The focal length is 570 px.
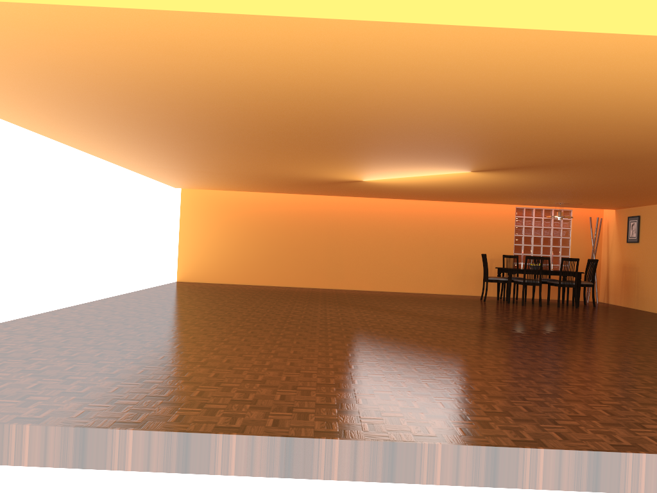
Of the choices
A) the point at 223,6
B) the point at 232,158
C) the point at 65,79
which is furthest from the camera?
the point at 232,158

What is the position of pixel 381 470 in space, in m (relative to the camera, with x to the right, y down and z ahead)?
(0.22, 0.92, 2.32)

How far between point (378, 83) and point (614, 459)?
2.17 meters

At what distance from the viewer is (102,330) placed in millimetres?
4707

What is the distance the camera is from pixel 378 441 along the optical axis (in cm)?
233

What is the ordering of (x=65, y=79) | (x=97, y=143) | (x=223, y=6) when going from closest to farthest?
(x=223, y=6)
(x=65, y=79)
(x=97, y=143)

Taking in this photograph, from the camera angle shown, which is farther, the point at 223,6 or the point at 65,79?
the point at 65,79

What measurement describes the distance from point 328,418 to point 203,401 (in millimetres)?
641

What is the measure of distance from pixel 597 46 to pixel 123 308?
5338 millimetres

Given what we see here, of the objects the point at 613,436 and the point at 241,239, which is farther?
the point at 241,239

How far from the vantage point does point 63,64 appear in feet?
10.3

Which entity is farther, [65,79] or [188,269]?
[188,269]

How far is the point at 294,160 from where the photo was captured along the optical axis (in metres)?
6.21

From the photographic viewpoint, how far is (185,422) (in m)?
2.44

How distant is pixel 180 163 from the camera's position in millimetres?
6922

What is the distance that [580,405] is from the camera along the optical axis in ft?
10.0

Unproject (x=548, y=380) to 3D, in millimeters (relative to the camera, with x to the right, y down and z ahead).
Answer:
(1404, 856, 3624)

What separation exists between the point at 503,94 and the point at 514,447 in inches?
77.8

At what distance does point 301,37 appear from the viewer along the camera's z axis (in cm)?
255

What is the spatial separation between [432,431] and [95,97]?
304 cm

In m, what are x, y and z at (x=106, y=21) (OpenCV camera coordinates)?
(-0.97, -0.98, 2.47)

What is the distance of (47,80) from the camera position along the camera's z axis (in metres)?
3.47

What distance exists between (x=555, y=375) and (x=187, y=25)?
3.11 m
